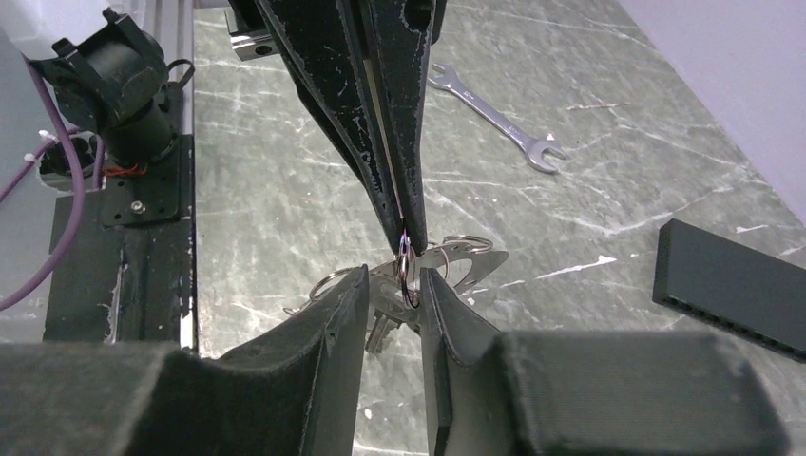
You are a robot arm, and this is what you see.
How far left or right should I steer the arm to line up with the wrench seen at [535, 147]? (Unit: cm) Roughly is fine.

16 centimeters right

